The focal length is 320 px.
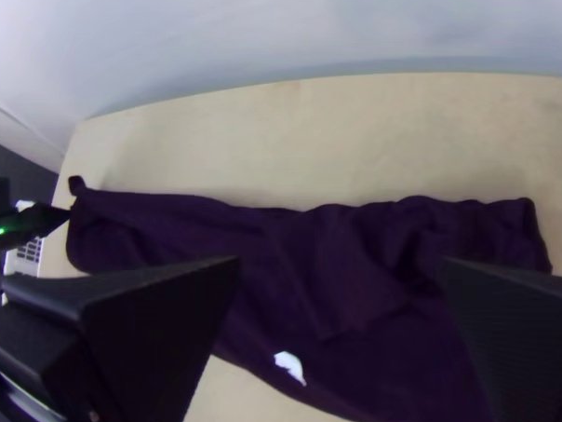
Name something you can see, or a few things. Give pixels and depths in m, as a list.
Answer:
- cloth [344, 298]: 0.243 m

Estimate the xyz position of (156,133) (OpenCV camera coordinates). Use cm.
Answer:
(-19.6, -11.3, 46.0)

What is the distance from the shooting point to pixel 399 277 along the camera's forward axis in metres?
0.227

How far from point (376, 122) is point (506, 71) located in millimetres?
201

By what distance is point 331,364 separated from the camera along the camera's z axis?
24.1cm

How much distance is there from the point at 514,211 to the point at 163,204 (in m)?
0.360

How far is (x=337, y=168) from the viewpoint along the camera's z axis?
30.7 centimetres

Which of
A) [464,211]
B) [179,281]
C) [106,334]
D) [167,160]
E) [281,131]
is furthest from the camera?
[167,160]

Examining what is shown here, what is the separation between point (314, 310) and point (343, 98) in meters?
0.220

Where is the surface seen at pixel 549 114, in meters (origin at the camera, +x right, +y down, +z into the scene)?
(0.255, -0.092, 0.217)

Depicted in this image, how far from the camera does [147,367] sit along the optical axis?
0.064m

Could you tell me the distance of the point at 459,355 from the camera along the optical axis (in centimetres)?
19.3

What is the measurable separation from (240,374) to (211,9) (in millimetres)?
400

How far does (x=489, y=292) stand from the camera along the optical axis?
0.222 ft

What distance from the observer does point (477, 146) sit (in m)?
0.248

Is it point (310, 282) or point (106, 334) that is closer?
point (106, 334)

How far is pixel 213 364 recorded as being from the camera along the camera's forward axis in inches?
12.46
